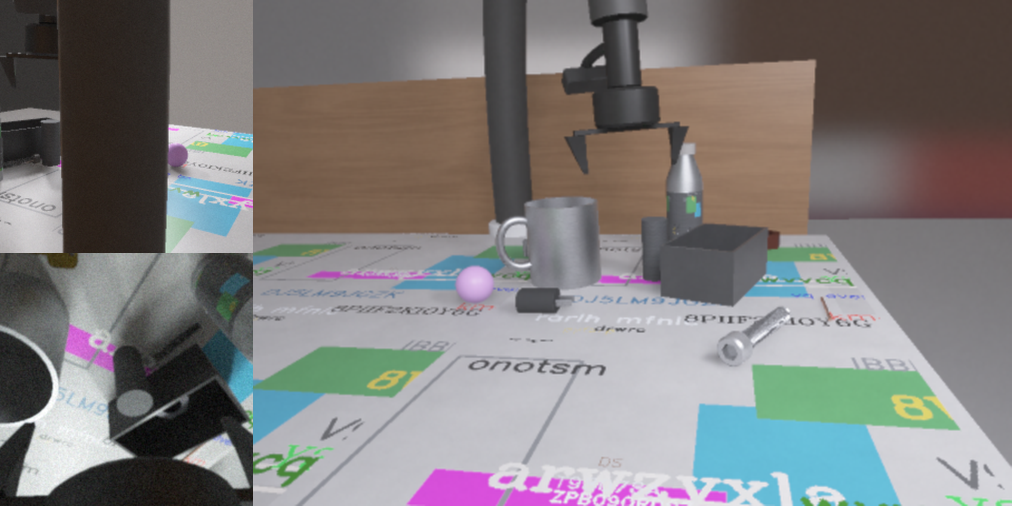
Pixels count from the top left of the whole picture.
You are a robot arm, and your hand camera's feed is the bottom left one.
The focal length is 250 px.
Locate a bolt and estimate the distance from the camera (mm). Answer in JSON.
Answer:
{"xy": [171, 346], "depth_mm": 253}

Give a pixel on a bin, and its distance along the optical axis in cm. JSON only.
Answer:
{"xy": [186, 425], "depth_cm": 31.1}

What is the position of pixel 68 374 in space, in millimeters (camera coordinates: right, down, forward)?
(-65, -5, 276)

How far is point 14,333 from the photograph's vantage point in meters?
0.140

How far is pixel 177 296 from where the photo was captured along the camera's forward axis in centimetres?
23.4

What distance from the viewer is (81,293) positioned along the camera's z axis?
223 mm

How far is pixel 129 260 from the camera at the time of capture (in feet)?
0.689

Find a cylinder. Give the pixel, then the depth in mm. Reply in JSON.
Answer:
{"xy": [131, 381], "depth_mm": 213}

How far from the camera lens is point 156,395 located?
10.15 inches

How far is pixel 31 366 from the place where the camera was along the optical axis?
24.1 cm

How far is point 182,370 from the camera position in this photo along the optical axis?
0.255 metres

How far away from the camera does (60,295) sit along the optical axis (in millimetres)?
222
